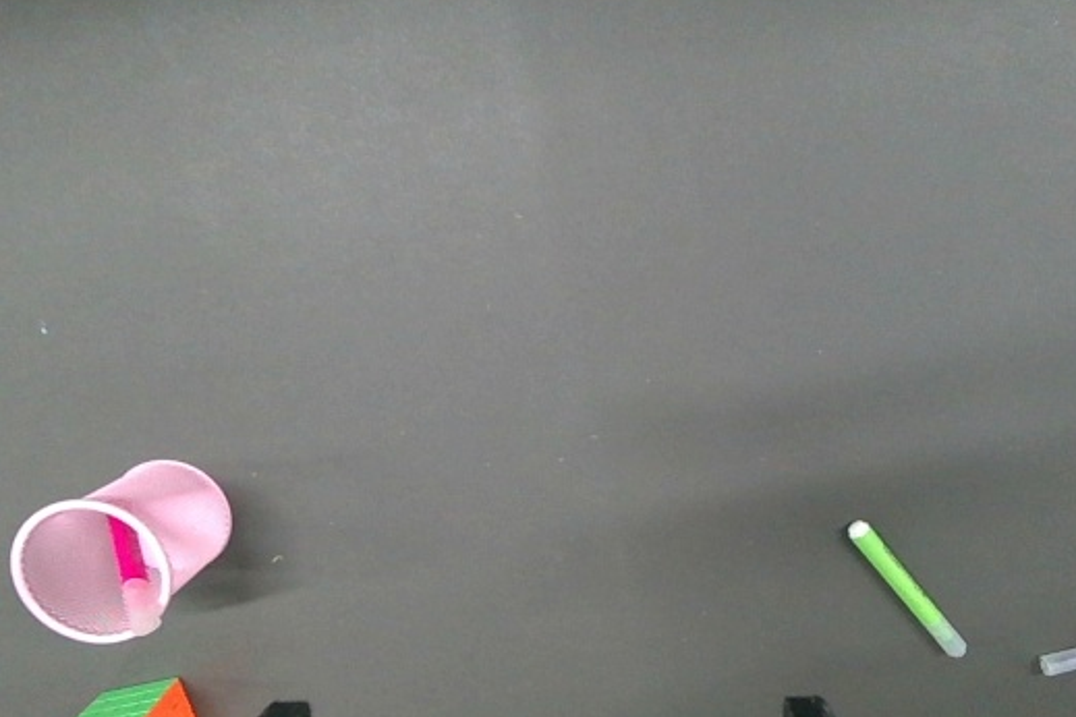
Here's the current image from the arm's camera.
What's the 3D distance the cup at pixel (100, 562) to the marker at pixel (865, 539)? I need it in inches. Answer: 20.0 in
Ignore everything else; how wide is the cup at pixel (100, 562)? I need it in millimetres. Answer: 86 mm
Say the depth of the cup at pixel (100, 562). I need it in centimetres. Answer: 51.4 cm
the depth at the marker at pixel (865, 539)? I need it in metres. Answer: 0.559 m
